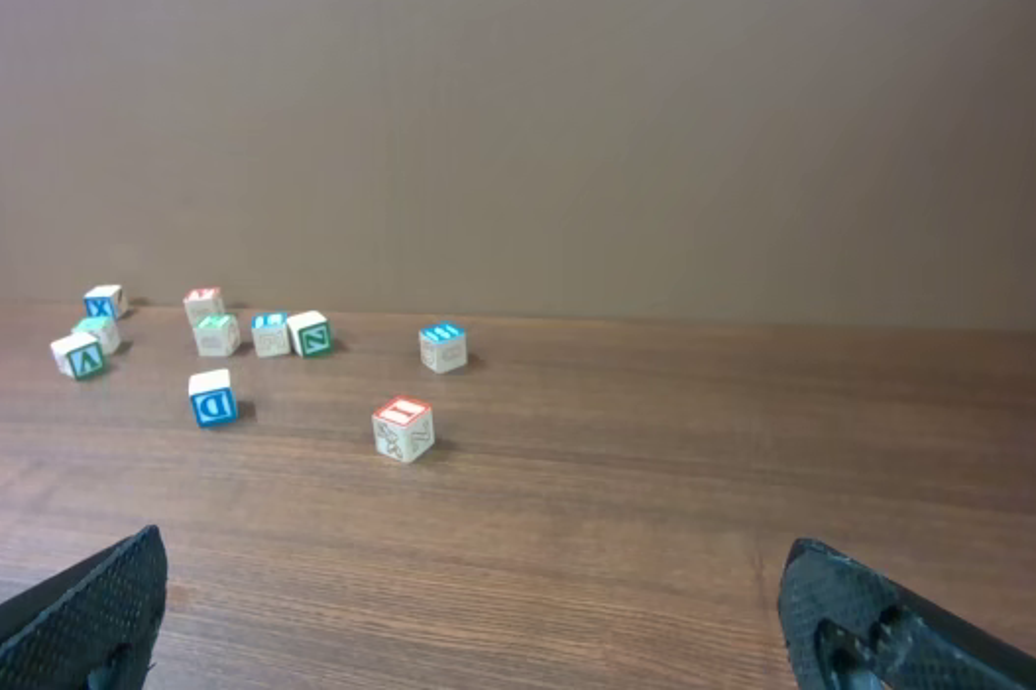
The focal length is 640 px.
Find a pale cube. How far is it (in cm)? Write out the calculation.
Location: (403, 417)
Edges: (402, 398), (402, 460)
Span in pixels = 460 - 398 = 62 px
Real span ≈ 4.2 cm
Depth = focal length · real span / span in pixels = 640 · 4.2 / 62 = 43.4 cm
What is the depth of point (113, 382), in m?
0.561
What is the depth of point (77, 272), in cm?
73.4
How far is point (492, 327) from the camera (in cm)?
62.6
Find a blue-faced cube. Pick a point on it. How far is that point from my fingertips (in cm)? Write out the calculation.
Where the fingertips would meet: pixel (472, 568), depth ≈ 9.5 cm
Blue-faced cube: pixel (215, 407), depth ≈ 48.3 cm
Ahead = object depth - fingertip depth = 48.3 - 9.5 = 38.8 cm
Right of the fingertips ≈ -19.6 cm
Down from the fingertips ≈ 2.1 cm
Distance = √(ahead² + right² + down²) = √(38.8² + (-19.6)² + 2.1²) = 43.5 cm
